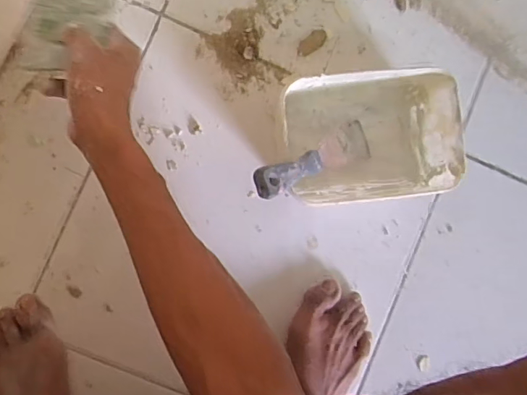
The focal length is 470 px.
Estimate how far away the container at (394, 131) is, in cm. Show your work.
Edge pixels: (283, 136), (463, 136)
Real size across the view ≈ 20.8 cm
Apparent size = 463 − 283 = 180 px
Depth = focal length × real size / apparent size = 470 × 20.8 / 180 = 54.3 cm
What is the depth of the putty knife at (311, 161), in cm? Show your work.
Edge pixels: (254, 184), (366, 137)
Real size across the view ≈ 13.1 cm
Apparent size = √((366 − 254)² + (184 − 137)²) = 121 px
Depth = focal length × real size / apparent size = 470 × 13.1 / 121 = 50.9 cm
